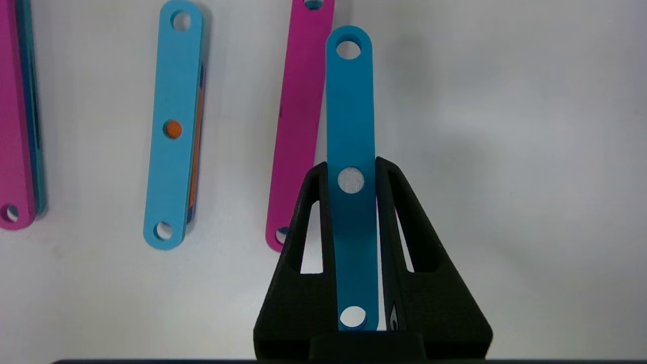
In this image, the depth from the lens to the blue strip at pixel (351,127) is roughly 127 mm.
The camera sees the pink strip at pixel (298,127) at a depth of 157 mm.
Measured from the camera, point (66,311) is 181 mm away.
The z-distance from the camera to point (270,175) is 172 mm.
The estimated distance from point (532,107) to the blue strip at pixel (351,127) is 104 mm.
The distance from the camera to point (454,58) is 164 mm.
